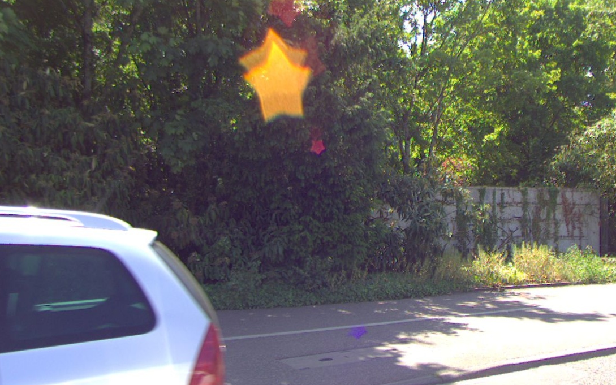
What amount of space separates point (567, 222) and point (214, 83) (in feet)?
52.0

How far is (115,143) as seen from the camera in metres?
9.34

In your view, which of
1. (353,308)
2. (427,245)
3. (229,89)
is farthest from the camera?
(427,245)

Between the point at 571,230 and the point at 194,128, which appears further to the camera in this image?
the point at 571,230

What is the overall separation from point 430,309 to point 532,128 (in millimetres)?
30683

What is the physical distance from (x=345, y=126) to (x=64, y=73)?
4.75 m

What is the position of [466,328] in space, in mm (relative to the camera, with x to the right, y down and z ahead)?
(1993, 1638, 6792)

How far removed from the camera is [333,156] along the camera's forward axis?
33.7ft

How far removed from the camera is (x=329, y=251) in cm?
1049

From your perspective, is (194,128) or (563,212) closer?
(194,128)

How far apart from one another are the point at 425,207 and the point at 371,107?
279 cm

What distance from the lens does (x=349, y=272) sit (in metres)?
10.3

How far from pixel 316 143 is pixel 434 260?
3433mm

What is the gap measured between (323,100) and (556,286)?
19.6 feet

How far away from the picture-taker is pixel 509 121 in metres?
31.9

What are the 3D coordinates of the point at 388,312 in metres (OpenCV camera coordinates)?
(1.16, 1.64, 7.79)

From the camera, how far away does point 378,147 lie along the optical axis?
1308 centimetres

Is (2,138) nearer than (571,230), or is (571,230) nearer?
(2,138)

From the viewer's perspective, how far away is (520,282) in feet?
37.5

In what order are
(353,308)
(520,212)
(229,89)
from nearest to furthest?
(353,308)
(229,89)
(520,212)

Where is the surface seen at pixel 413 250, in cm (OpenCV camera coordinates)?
(244, 130, 1269)

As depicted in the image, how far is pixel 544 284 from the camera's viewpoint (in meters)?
11.3

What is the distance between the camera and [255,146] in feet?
35.9
